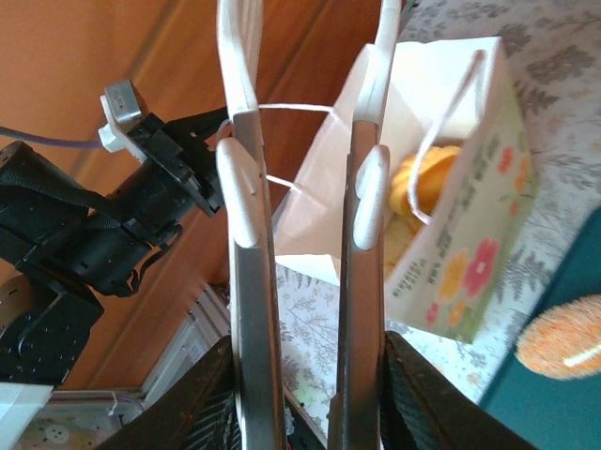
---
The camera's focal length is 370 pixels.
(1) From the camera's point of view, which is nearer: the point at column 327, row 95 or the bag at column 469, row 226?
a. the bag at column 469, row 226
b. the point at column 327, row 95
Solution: a
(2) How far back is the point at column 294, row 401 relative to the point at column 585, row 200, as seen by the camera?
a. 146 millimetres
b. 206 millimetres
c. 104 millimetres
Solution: a
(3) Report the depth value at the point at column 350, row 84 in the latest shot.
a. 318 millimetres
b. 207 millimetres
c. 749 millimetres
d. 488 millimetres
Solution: a
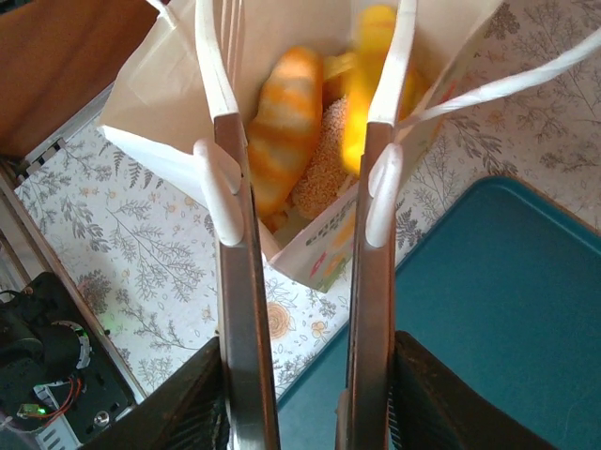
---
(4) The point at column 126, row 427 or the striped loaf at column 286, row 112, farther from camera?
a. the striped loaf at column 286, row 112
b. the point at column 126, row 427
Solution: a
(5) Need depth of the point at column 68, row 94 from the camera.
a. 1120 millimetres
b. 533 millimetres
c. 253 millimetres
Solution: b
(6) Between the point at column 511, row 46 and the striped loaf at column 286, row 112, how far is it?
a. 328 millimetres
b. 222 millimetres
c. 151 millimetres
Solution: a
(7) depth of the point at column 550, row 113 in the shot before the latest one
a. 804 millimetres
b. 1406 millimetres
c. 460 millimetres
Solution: c
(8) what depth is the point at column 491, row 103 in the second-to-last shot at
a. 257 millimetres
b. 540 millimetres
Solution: a
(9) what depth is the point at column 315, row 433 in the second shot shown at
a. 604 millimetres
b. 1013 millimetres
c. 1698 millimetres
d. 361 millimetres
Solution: d
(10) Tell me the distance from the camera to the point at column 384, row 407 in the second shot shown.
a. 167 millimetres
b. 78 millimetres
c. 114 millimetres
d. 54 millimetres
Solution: b
